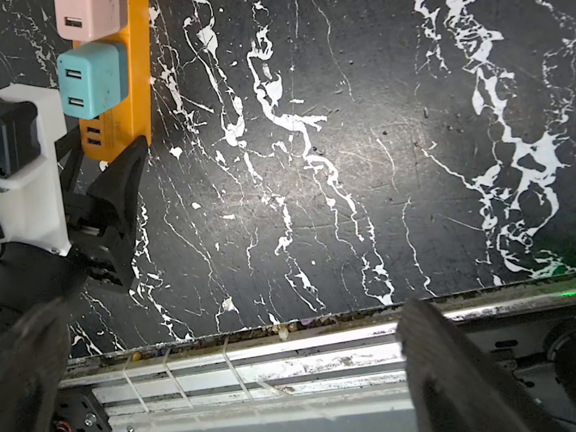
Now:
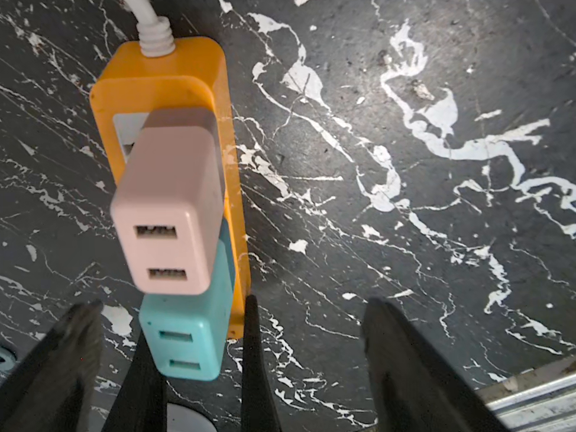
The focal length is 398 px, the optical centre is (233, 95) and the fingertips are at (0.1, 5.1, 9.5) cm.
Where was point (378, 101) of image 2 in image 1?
[243, 68]
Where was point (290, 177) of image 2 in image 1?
[185, 98]
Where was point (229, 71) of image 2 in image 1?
[170, 12]
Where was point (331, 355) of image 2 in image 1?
[172, 256]
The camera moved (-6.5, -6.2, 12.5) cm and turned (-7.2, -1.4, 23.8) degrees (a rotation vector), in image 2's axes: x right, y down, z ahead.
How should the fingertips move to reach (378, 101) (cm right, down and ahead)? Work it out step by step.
In image 1: (243, 68)
Lens distortion: small
Without the rotation = (243, 68) rotated by (7.2, 1.4, -23.8) degrees = (230, 15)
Parallax in x = 230 - 378 = -148 px
Pixels from centre = 230 - 233 = -3 px
Depth = (focal length × move right - pixels from centre × move ahead) / parallax = (398 × (-6.5) - (-3) × 12.5) / (-148) = (-2587 - (-37.5)) / (-148) = -2549.5 / (-148) = 17.2 cm
Right of the camera = (x - centre x) × depth / focal length = (378 - 233) × 17.2 / 398 = 6.3 cm
Down from the camera = (y - centre y) × depth / focal length = (101 - 95) × 17.2 / 398 = 0.3 cm
Offset = (right, down, depth) - fingertips = (6.3, 0.3, 17.2) - (0.1, 5.1, 9.5) = (6.2, -4.8, 7.7) cm
Between the fingers? no
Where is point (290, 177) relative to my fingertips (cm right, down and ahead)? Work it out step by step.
In image 1: (185, 98)
Lens distortion: small
Without the rotation = (185, 98) rotated by (7.2, 1.4, -23.8) degrees = (189, 66)
Parallax in y = 66 - 177 = -111 px
Pixels from centre = 66 - 95 = -29 px
Depth = (focal length × move down - pixels from centre × move ahead) / parallax = (398 × (-6.2) - (-29) × 12.5) / (-111) = (-2467.6 - (-362.5)) / (-111) = -2105.1 / (-111) = 19.0 cm
Right of the camera ≈ 2.7 cm
Down from the camera ≈ 3.6 cm
Offset = (right, down, depth) - fingertips = (2.7, 3.6, 19.0) - (0.1, 5.1, 9.5) = (2.6, -1.5, 9.5) cm
Between the fingers? no
